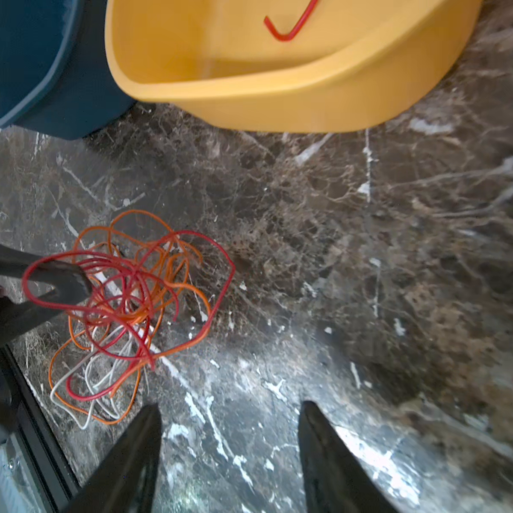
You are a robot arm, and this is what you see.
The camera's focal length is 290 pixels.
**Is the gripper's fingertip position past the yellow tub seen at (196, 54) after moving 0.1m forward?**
no

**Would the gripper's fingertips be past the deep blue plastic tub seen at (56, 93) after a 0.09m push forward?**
no

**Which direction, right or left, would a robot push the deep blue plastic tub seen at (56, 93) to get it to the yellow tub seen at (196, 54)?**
right

